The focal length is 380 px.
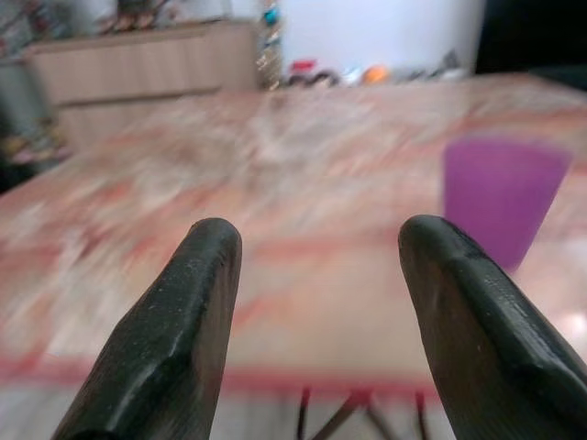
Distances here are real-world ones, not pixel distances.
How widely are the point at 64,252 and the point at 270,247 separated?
0.20 m

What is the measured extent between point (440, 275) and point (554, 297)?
0.22 m

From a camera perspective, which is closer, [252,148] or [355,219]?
[355,219]

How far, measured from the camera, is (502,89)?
31.55 inches

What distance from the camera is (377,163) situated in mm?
462

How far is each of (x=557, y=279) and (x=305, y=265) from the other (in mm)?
176

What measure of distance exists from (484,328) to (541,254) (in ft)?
0.87

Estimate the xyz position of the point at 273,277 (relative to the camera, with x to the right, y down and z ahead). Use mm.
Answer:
(-15, 42, 282)

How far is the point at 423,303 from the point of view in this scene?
0.294 ft

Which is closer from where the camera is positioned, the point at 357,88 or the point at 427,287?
the point at 427,287

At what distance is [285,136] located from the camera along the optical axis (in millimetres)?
595

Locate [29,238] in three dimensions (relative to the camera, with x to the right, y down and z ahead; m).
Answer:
(-0.267, 0.016, 0.377)

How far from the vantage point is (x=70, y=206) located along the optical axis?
0.44 meters

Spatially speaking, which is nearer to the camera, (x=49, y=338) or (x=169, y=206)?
(x=49, y=338)

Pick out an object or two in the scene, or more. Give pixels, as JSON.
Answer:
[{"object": "cup", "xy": [499, 197]}]

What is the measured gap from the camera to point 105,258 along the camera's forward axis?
1.082ft

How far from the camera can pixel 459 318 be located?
0.07 metres

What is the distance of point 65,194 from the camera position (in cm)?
47.1
